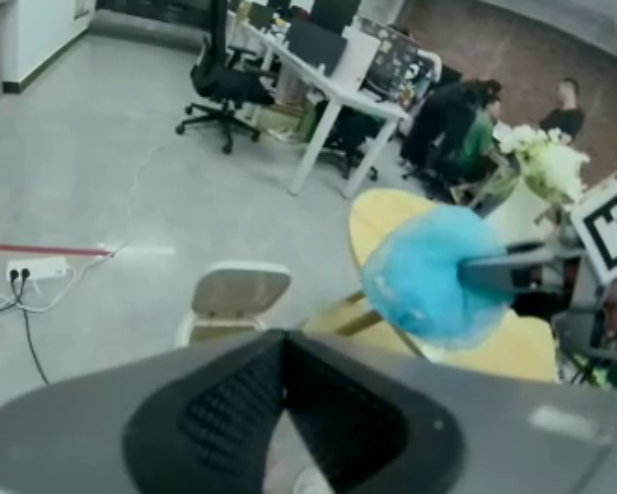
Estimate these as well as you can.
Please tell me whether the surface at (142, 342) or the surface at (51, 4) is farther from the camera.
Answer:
The surface at (51, 4)
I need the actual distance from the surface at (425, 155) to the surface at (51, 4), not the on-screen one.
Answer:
About 4.03 meters
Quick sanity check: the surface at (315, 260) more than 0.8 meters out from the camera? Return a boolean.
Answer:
True
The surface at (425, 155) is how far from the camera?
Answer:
About 3.00 meters
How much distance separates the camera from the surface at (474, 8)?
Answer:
About 3.00 meters
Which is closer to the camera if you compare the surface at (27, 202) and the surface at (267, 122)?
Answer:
The surface at (27, 202)
